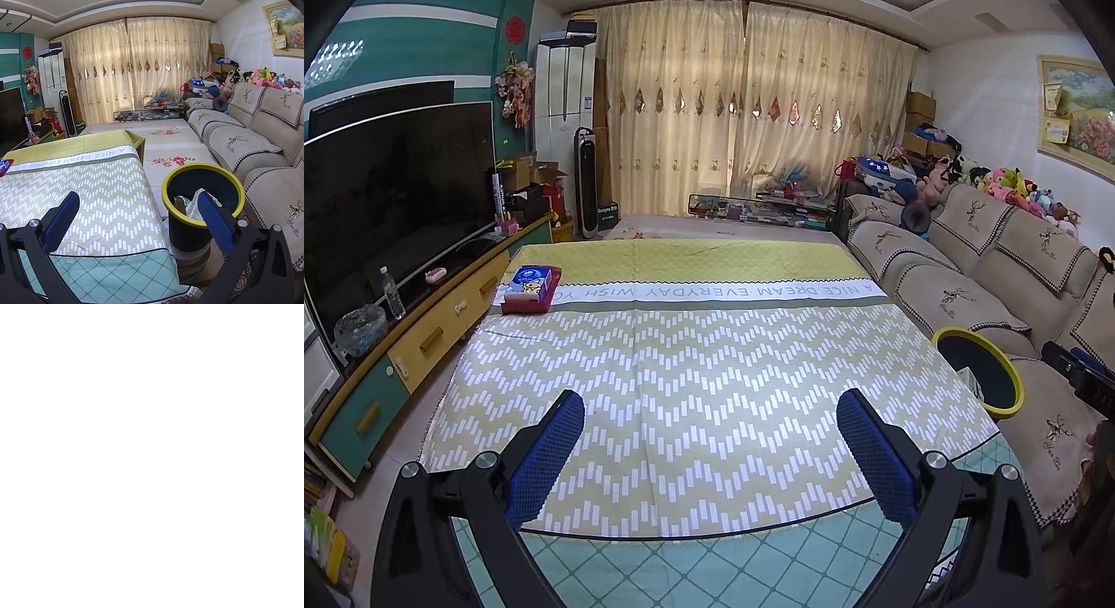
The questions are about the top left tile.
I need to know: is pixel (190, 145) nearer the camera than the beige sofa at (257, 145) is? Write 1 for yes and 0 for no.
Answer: 0
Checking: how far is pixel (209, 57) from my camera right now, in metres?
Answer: ~2.283m.
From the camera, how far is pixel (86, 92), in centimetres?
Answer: ~255.2cm.
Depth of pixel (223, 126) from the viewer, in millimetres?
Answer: ~1329mm.
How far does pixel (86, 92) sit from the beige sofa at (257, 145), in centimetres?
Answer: ~295.5cm.
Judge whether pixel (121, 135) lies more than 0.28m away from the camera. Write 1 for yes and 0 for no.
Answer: 1
